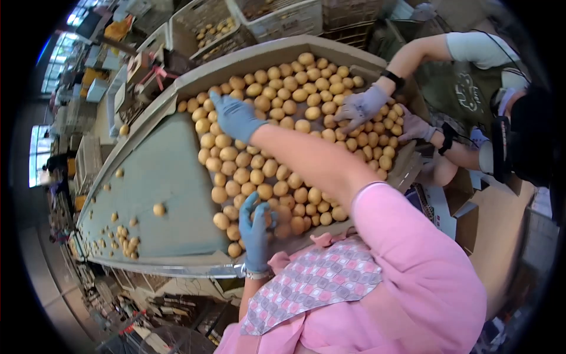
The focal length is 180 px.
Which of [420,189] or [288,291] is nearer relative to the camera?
[288,291]

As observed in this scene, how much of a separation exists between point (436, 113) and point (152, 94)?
1091mm

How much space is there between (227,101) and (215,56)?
441mm

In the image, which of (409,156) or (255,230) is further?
(409,156)

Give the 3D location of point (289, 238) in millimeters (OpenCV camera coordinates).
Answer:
(1, 162, 488)

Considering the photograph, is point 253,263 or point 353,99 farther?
point 353,99

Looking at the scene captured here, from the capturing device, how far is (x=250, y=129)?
356 mm

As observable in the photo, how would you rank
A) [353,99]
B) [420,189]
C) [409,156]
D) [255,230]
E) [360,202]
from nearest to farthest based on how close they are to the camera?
[360,202]
[255,230]
[353,99]
[409,156]
[420,189]

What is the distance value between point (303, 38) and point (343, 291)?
1.926 feet

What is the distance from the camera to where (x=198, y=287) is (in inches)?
70.01

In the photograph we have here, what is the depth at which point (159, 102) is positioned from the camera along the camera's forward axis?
1.342 ft

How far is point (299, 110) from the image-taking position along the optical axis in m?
0.524

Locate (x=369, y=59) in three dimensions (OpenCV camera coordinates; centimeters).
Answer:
(23.9, -35.6, 40.7)

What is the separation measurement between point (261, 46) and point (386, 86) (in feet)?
1.162

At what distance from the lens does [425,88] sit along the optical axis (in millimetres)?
530

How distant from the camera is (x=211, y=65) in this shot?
38.6 centimetres

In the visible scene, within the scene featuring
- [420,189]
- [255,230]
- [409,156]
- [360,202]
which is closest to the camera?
[360,202]

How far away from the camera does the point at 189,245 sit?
21.93 inches

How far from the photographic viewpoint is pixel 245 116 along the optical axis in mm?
363

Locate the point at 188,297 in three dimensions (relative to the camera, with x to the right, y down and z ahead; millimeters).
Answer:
(-1325, 1541, 1737)

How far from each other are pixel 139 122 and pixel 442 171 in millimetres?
1084

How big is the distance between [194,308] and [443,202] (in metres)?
2.541

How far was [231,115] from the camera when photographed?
0.371 m
